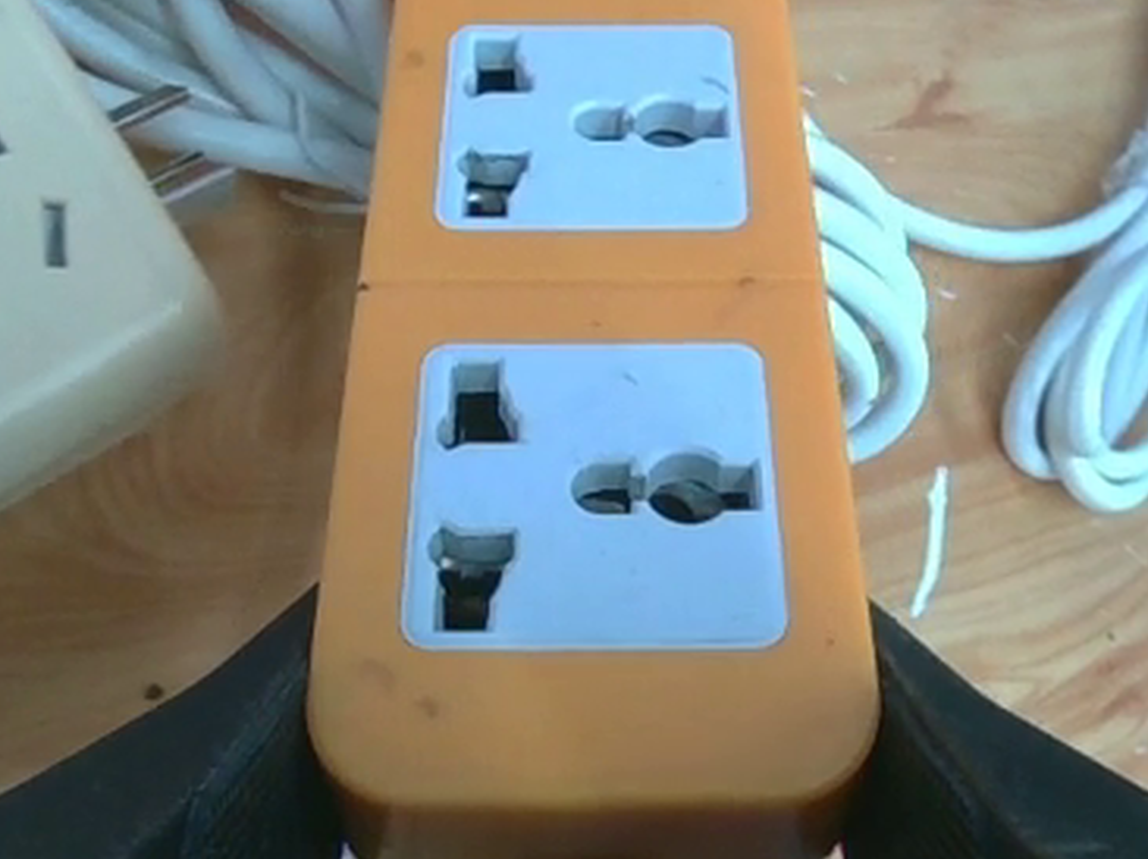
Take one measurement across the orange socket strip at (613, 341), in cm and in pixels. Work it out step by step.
Actual size: about 4.6 cm
Edges: (352, 341), (826, 341)
Size in the image = 826 - 352 = 474 px
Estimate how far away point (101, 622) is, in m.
0.201
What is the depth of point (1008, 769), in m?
0.094
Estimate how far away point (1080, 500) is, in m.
0.298
